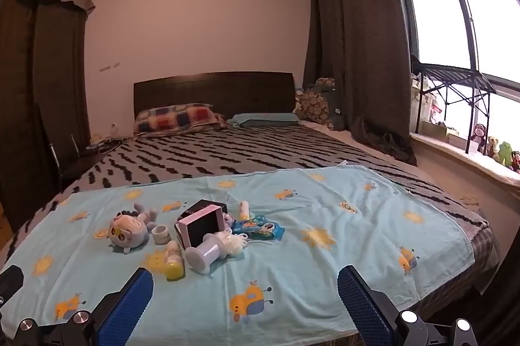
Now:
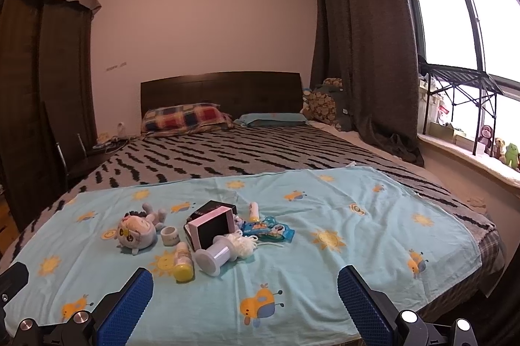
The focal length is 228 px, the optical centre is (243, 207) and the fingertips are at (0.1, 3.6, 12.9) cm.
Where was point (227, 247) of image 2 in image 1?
[217, 245]
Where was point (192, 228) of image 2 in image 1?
[182, 226]
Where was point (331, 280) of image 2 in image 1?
[322, 278]
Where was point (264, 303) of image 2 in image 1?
[253, 300]
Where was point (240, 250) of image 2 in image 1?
[230, 248]
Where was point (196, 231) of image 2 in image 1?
[186, 229]
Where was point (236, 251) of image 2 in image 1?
[225, 249]
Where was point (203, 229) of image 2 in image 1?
[192, 227]
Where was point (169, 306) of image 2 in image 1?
[160, 304]
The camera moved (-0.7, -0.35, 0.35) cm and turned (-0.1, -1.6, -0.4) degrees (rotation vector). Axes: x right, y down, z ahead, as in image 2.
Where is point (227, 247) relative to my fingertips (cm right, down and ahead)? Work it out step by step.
Match in image 1: (217, 245)
Lens distortion: small
Without the rotation = (217, 245) rotated by (0.1, 1.6, 0.4) degrees = (223, 244)
Disparity in x = 223 - 227 = -4 px, too small to triangulate
Depth by eye ~ 34.6 cm
Right of the camera = (x - centre x) * depth / focal length = (227 - 243) * 34.6 / 228 = -2.4 cm
Down from the camera = (y - centre y) * depth / focal length = (247 - 207) * 34.6 / 228 = 6.1 cm
Offset = (right, down, depth) - fingertips = (-2.4, 6.1, 34.6) - (0.1, 3.6, 12.9) = (-2.5, 2.5, 21.7) cm
Between the fingers? no
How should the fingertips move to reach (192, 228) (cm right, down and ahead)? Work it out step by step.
Match in image 1: (182, 226)
Lens distortion: small
Without the rotation = (182, 226) rotated by (0.1, 1.6, 0.4) degrees = (189, 225)
Disparity in x = 189 - 192 = -3 px, too small to triangulate
Depth by eye ~ 33.8 cm
Right of the camera = (x - centre x) * depth / focal length = (192 - 243) * 33.8 / 228 = -7.6 cm
Down from the camera = (y - centre y) * depth / focal length = (228 - 207) * 33.8 / 228 = 3.1 cm
Offset = (right, down, depth) - fingertips = (-7.6, 3.1, 33.8) - (0.1, 3.6, 12.9) = (-7.7, -0.5, 20.9) cm
Between the fingers? no
